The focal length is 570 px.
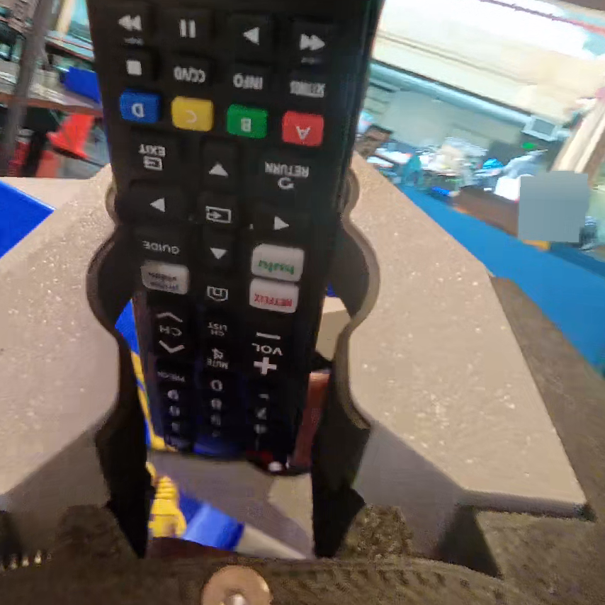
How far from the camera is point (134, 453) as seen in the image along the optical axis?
0.078 meters

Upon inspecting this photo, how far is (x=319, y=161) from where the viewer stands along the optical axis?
9.1 centimetres

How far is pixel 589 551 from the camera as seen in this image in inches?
2.61

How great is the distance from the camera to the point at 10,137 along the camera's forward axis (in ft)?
2.260

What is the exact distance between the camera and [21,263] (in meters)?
0.090

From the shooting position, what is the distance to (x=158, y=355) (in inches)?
5.09

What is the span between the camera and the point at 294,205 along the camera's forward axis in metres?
0.098

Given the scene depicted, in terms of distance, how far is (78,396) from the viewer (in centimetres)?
7.3
